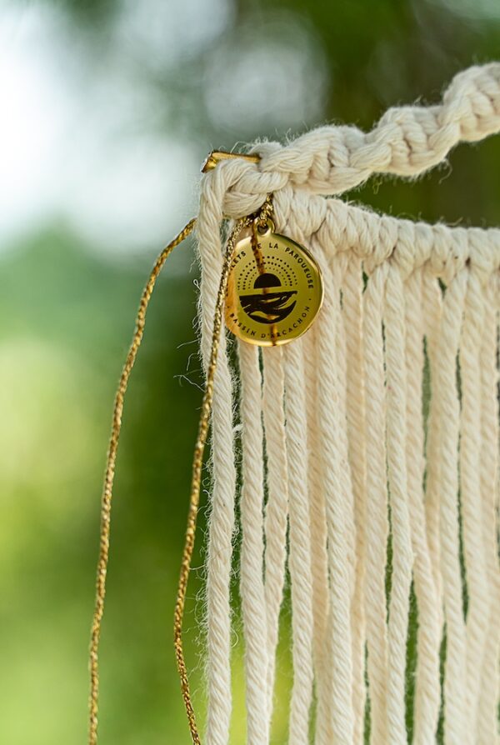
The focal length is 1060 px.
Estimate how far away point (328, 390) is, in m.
0.17
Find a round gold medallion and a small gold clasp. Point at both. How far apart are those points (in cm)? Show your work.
Round gold medallion: at (271, 288), depth ≈ 16.6 cm
Small gold clasp: at (225, 156), depth ≈ 16.4 cm
Difference in the image plane ≈ 2.2 cm
Depth difference = 16.6 - 16.4 = 0.2 cm
Total distance = √(difference in the image plane² + depth difference²) = √(2.2² + 0.2²) = 2.2 cm
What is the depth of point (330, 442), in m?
0.17
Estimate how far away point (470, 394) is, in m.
0.19
